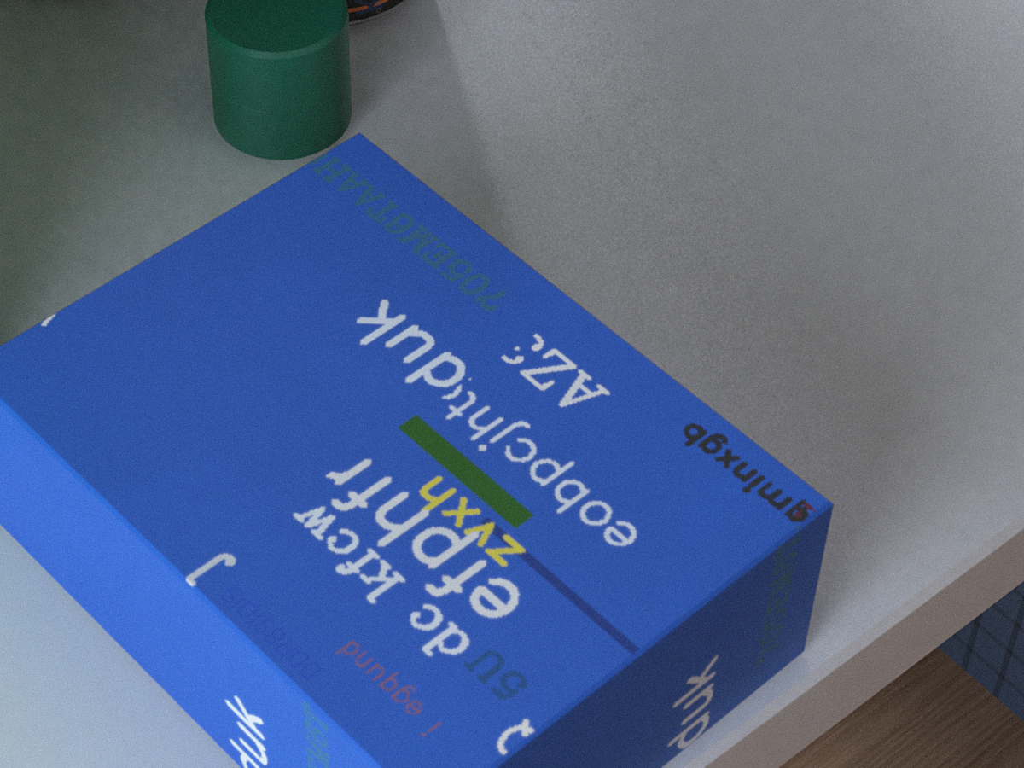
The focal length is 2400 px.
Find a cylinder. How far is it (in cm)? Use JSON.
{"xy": [279, 74], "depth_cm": 59.2}
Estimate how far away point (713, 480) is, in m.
0.481
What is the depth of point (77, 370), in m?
0.496
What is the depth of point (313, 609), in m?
0.458
